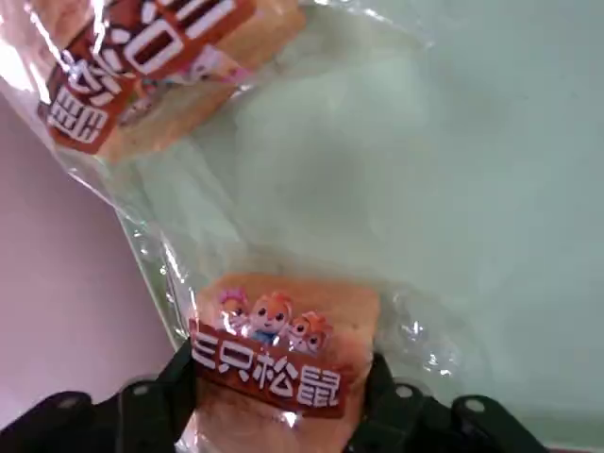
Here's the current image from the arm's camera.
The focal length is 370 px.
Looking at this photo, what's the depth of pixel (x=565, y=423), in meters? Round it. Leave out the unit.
0.15
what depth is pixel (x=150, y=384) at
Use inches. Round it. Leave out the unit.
4
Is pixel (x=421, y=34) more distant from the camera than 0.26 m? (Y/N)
N
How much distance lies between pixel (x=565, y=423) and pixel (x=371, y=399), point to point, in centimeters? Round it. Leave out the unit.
10
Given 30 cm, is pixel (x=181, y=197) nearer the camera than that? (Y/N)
Y
